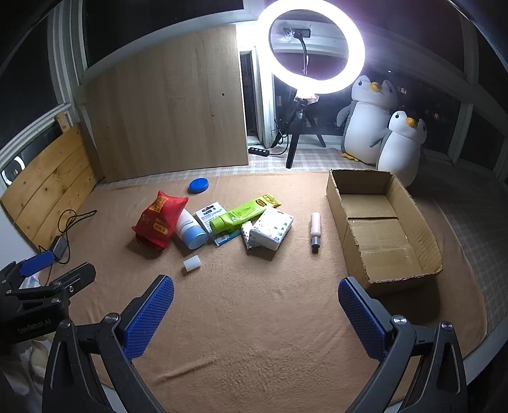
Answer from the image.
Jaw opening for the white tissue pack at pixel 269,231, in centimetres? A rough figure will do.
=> Best guess: 6 centimetres.
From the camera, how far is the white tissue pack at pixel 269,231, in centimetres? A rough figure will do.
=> Roughly 33 centimetres.
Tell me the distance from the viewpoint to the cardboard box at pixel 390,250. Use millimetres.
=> About 302 millimetres.
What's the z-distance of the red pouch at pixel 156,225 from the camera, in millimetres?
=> Its depth is about 339 millimetres.
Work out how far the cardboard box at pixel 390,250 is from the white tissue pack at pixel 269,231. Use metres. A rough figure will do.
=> roughly 0.23 metres
